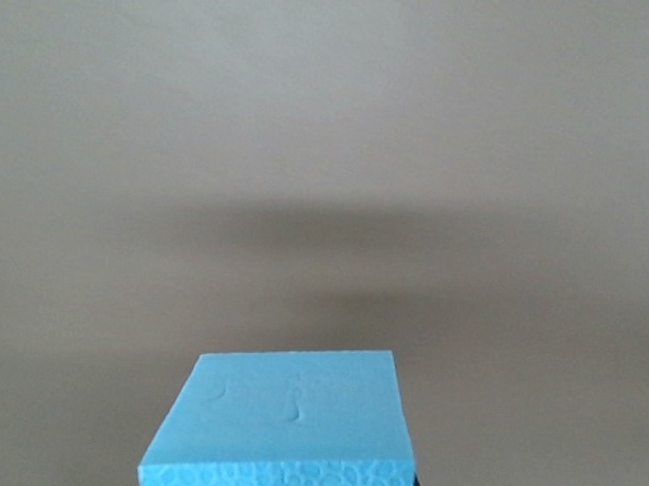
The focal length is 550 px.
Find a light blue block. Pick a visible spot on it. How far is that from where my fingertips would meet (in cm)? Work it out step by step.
Where the fingertips would meet: at (292, 480), depth ≈ 16.4 cm
Light blue block: at (276, 471), depth ≈ 11.4 cm
Ahead = object depth - fingertip depth = 11.4 - 16.4 = -5.0 cm
Right of the fingertips ≈ 0.0 cm
Down from the fingertips ≈ -2.1 cm
Total distance = sqrt(ahead^2 + right^2 + down^2) = sqrt((-5.0)^2 + 0.0^2 + (-2.1)^2) = 5.4 cm
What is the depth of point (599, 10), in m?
0.339
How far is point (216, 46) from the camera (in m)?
0.335
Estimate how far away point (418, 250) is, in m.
0.380
